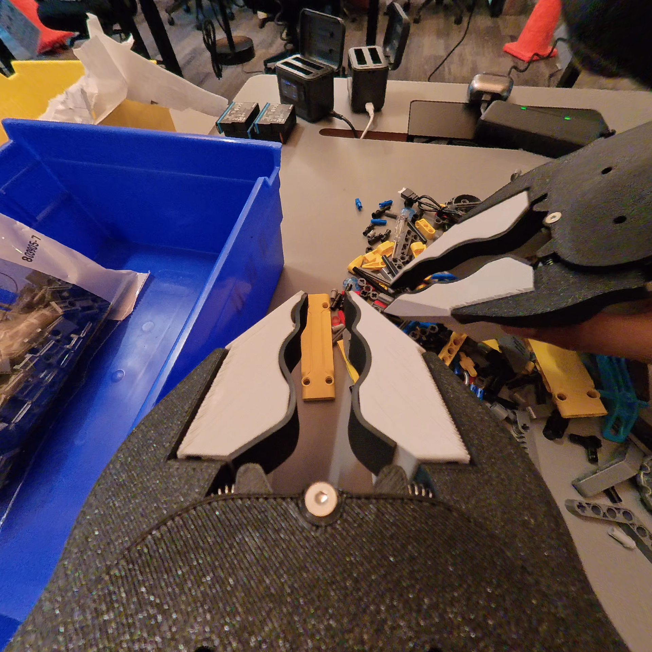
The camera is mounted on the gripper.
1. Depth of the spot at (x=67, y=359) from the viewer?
The depth is 0.194 m.
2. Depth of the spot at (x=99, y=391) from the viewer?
The depth is 0.203 m.
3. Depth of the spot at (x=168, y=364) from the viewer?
The depth is 0.103 m.
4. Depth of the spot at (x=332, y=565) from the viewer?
The depth is 0.044 m.
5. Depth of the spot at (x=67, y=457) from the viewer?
The depth is 0.182 m.
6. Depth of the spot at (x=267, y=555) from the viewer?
The depth is 0.045 m.
